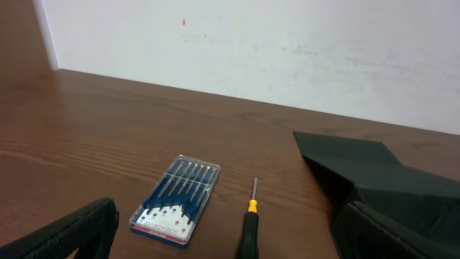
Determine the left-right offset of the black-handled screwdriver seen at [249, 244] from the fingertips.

2.0 cm to the right.

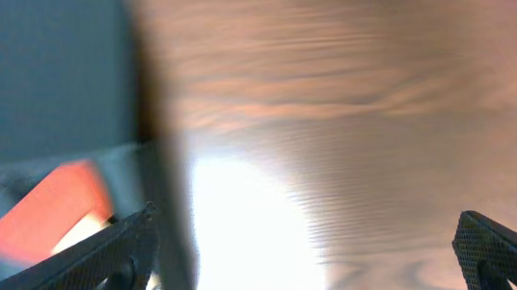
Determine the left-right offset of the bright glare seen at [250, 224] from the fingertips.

6.1 cm to the left.

